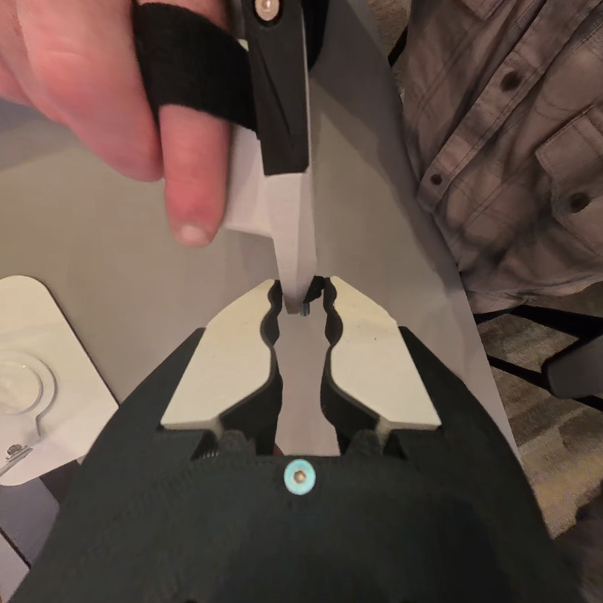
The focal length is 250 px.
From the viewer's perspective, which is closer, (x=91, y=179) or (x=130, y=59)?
(x=130, y=59)

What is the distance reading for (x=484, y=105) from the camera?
0.711 ft

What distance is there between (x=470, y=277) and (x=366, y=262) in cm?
14.7

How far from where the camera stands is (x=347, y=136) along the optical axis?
325mm

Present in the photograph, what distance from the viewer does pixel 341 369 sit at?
0.076 metres

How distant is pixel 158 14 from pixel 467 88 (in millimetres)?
263

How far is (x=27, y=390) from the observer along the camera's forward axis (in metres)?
0.292

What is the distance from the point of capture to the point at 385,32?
3.347 ft

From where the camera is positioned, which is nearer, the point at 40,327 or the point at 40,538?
the point at 40,327

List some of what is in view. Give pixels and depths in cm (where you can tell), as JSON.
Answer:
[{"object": "short threaded stud", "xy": [303, 313]}, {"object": "grey table", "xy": [98, 261], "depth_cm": 29.8}, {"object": "small black knob", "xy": [316, 287]}]

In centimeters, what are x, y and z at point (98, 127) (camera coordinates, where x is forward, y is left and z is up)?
(7.2, 5.8, 5.0)

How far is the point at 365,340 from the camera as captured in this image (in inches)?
3.41

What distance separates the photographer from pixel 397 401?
67 mm

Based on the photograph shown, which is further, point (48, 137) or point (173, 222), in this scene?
point (48, 137)

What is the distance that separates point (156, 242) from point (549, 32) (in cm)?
38.3

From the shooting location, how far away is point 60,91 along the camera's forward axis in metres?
0.064

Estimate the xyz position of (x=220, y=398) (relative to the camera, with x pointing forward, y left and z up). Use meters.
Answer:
(0.068, 0.022, -0.026)

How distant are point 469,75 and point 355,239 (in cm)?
18.1
